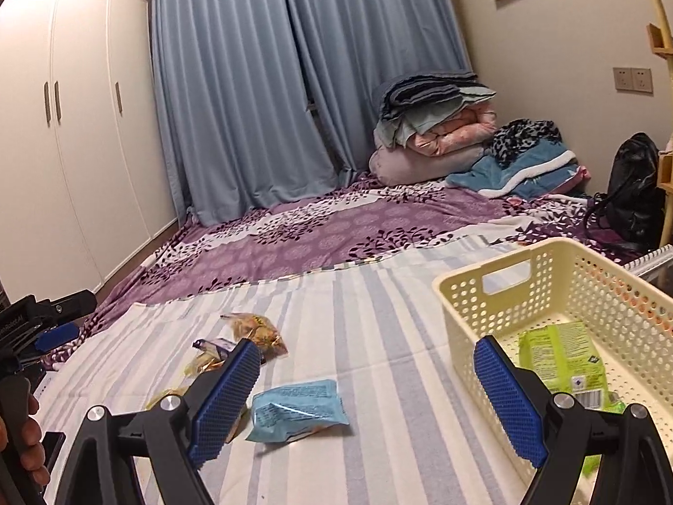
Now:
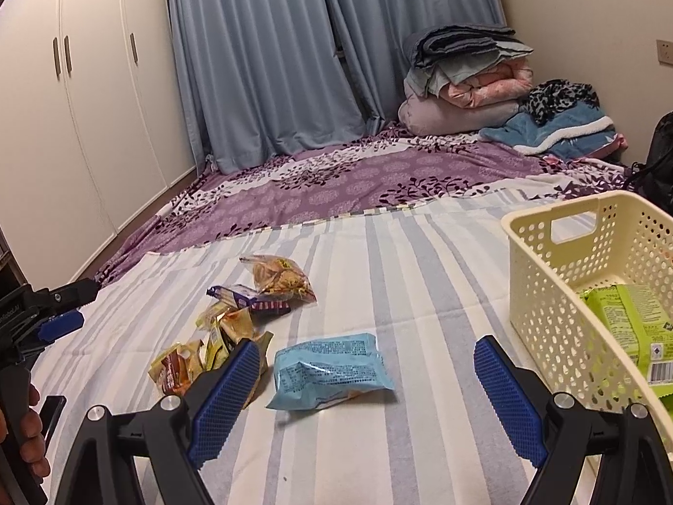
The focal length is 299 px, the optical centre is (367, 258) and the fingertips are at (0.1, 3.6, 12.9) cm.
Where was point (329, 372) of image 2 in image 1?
[295, 411]
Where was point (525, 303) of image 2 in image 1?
[460, 350]
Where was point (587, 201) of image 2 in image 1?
[519, 253]
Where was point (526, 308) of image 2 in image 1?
[462, 353]
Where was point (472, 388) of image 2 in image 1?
[416, 421]
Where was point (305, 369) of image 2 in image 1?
[276, 409]
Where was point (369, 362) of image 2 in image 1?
[329, 402]
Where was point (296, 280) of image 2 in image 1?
[269, 335]
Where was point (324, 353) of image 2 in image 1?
[292, 396]
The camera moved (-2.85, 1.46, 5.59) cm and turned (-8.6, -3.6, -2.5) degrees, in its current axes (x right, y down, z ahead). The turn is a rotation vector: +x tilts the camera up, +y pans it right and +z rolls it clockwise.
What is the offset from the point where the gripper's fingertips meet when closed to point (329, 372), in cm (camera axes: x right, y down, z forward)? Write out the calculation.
Same point in image 1: (295, 411)
Lens distortion: too large to triangulate
Estimated depth ≈ 22.1 cm
Right of the camera ≈ -3.0 cm
Down from the camera ≈ 9.0 cm
From the fingertips = (right, down, depth) - fingertips = (-3.0, 9.0, 22.1) - (0.1, 3.6, 12.9) = (-3.1, 5.4, 9.2) cm
Between the fingers? no
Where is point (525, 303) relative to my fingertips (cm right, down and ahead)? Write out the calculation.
Same point in image 1: (460, 350)
Lens distortion: too large to triangulate
Estimated depth ≈ 21.8 cm
Right of the camera ≈ 13.0 cm
Down from the camera ≈ 3.7 cm
From the fingertips = (right, down, depth) - fingertips = (13.0, 3.7, 21.8) - (0.1, 3.6, 12.9) = (12.9, 0.1, 8.9) cm
Between the fingers? no
